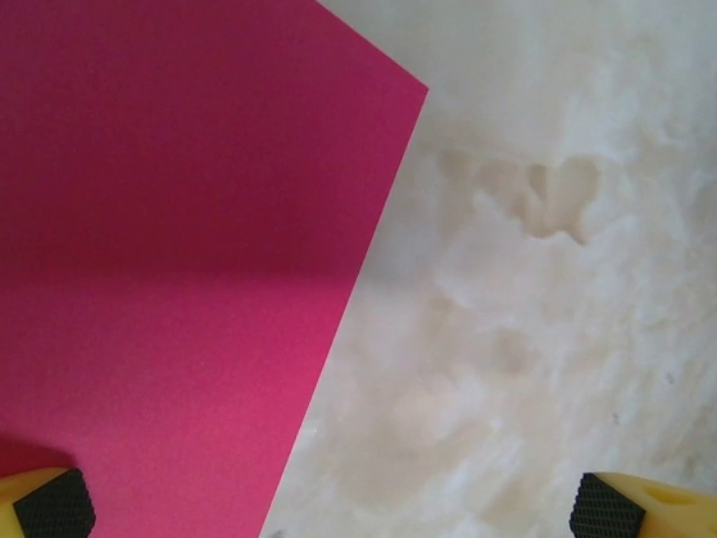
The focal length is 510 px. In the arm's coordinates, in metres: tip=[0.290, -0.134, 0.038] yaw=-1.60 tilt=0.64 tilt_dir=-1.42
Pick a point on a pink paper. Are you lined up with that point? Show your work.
Pink paper: at (157, 176)
Spot straight below the gripper: (262, 432)
Offset right in the picture ≈ -0.018 m
Offset up in the picture ≈ 0.057 m
Picture right, in the arm's axes = (cos(yaw), sin(yaw)) = (cos(-1.60), sin(-1.60)) = (-0.029, -1.000)
Picture up, in the arm's axes = (-sin(yaw), cos(yaw)) = (1.000, -0.029)
Move = offset right × picture right + offset up × picture up = -0.018 × (-0.029, -1.000) + 0.057 × (1.000, -0.029) = (0.058, 0.016) m
New position = tip + move = (0.290, -0.134) + (0.058, 0.016) = (0.348, -0.118) m
Length of the move = √(0.058² + 0.016²) = 0.060 m
Lined up (within 0.02 m)? 0.060 ≥ 0.02, so no
